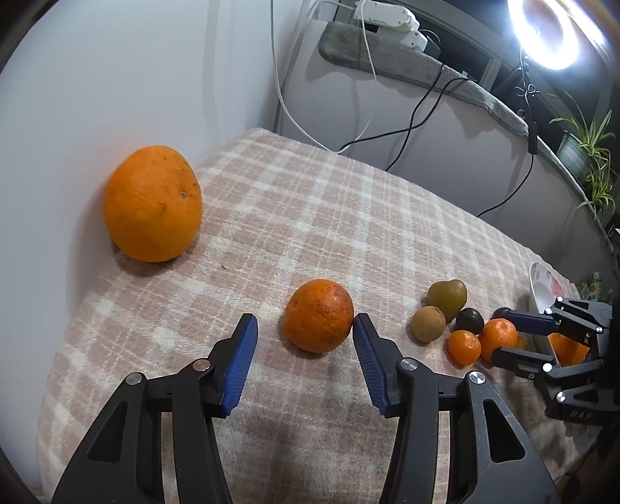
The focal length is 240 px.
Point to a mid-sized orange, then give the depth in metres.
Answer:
[319, 315], 0.108 metres

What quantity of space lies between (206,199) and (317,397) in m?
0.168

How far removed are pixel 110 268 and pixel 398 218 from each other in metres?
0.255

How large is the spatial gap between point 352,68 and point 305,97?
10.3 centimetres

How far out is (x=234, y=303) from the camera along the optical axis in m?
0.133

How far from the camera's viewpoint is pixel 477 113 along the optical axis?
0.293 m

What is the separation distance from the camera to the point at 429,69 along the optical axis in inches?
10.44

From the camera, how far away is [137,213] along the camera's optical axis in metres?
0.100

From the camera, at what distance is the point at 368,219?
0.214m

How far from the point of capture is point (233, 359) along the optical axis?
0.080 metres

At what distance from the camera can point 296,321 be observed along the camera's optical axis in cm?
11.2

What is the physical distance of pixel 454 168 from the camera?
39.2cm

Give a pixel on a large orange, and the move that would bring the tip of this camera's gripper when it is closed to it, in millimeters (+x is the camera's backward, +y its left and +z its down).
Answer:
(153, 204), offset (26, 79, -63)

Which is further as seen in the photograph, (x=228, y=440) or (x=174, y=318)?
(x=174, y=318)

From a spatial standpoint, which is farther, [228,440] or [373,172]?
[373,172]

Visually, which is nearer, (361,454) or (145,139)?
(361,454)

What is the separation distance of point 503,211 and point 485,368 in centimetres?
47.0

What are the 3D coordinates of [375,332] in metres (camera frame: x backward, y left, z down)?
(-0.098, -0.030, 0.033)

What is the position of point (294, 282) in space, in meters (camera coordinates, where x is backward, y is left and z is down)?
(-0.153, 0.007, 0.016)
